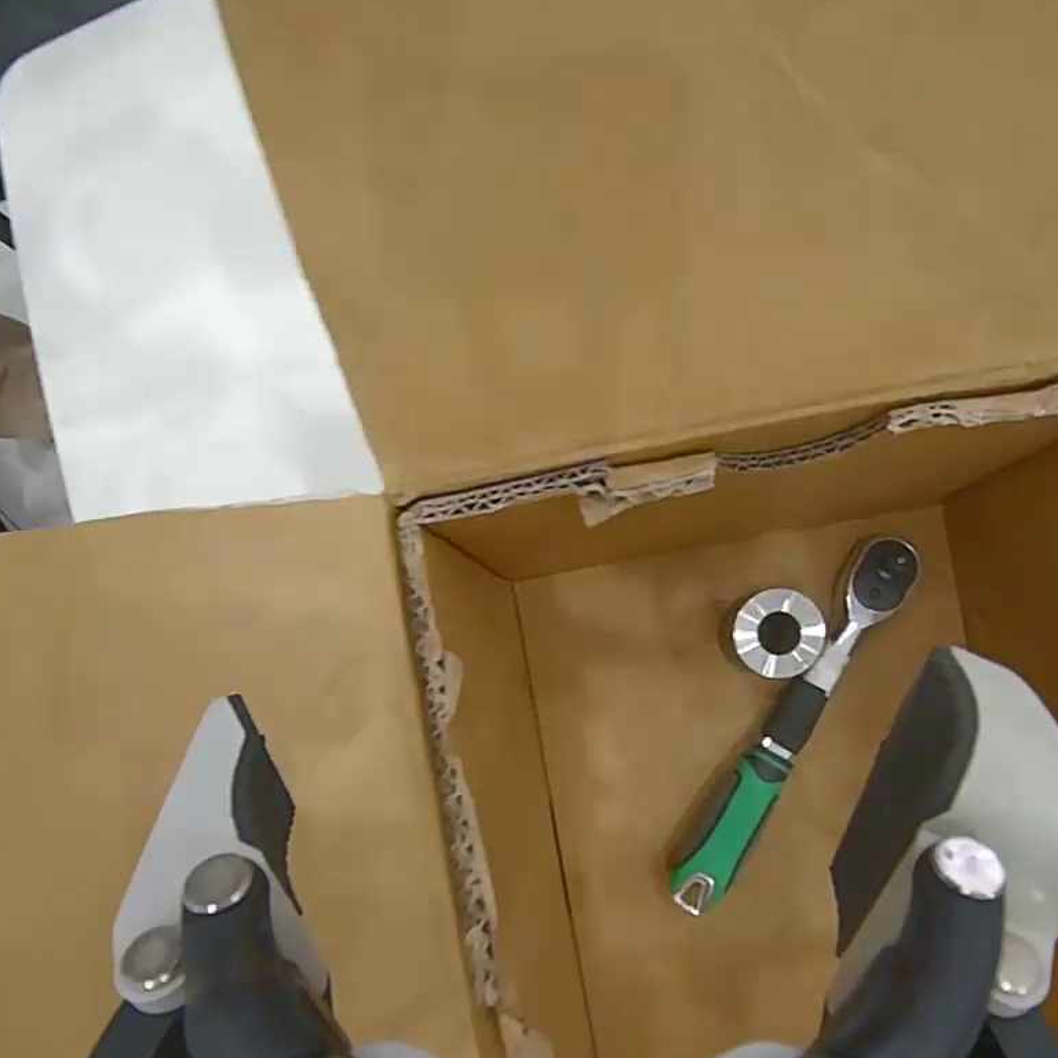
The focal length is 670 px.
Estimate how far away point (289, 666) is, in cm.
18.6
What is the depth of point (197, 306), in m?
0.353
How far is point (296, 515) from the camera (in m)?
0.190
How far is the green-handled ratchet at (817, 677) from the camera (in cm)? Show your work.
Real span ≈ 20.7 cm
Edges: (678, 905), (902, 540)
Apparent span = √((902 − 678)² + (905 − 540)²) = 428 px
Depth = focal length × real span / apparent span = 670 × 20.7 / 428 = 32.4 cm
